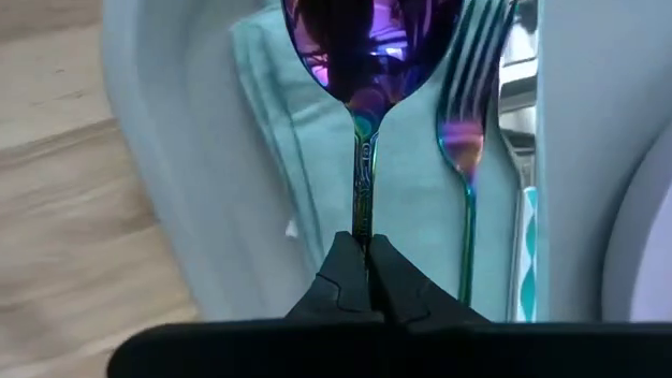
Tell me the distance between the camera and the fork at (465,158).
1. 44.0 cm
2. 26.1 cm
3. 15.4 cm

3.

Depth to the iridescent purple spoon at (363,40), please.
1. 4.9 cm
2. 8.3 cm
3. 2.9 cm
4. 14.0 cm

2.

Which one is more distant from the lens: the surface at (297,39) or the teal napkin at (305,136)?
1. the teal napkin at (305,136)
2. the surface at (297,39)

1.

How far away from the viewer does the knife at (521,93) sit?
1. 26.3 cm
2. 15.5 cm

2.

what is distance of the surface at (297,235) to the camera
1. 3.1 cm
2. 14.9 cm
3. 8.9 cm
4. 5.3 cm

2.

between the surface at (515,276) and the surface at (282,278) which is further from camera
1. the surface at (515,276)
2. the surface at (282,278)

1.

